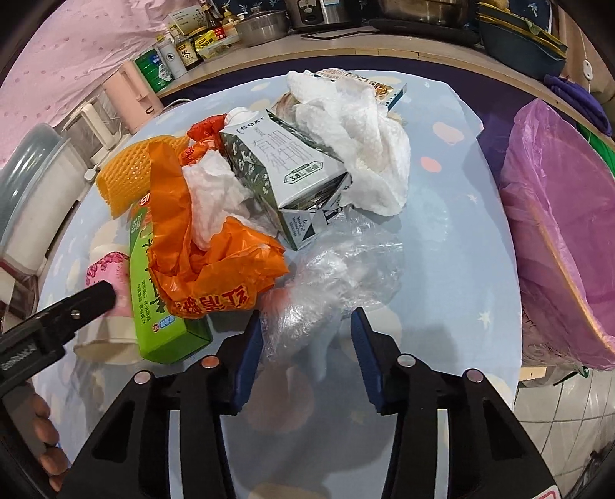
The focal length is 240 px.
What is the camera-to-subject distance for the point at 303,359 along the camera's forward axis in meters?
0.119

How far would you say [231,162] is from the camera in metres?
0.159

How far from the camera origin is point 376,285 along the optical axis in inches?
5.04

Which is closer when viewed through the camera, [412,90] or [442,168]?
[442,168]

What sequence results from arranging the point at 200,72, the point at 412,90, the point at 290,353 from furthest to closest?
the point at 200,72
the point at 412,90
the point at 290,353

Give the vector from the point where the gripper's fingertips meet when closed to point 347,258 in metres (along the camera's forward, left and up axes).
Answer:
(0.001, -0.020, 0.036)

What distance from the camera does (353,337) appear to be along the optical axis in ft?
0.357

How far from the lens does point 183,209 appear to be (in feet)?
0.304

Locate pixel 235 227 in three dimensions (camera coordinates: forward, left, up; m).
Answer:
(0.103, 0.033, 0.013)

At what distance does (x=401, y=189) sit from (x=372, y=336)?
0.097 metres

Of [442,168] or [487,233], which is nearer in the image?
[487,233]

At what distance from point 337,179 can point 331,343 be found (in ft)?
0.285

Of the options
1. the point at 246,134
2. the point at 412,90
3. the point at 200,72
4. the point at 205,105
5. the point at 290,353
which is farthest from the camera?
the point at 200,72

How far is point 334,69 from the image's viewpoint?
0.181 m

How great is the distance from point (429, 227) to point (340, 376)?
0.352 feet

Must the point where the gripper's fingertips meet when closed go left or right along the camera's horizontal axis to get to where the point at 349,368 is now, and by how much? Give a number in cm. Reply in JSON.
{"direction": "right", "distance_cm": 2.0}

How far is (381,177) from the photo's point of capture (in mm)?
139

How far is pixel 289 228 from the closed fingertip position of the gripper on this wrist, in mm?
54

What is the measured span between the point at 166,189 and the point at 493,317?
184mm

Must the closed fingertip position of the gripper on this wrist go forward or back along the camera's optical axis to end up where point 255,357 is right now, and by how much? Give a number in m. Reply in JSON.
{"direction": "back", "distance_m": 0.036}

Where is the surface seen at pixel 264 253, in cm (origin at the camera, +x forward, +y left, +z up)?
(9.5, 1.8, 0.2)

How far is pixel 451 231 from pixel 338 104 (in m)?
0.120

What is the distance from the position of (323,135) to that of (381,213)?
0.204 feet

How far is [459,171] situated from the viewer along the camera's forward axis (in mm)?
162

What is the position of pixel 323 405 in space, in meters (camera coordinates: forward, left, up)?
(0.105, -0.007, -0.076)

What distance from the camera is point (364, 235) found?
13.8cm

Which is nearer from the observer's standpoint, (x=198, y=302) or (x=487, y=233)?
(x=198, y=302)
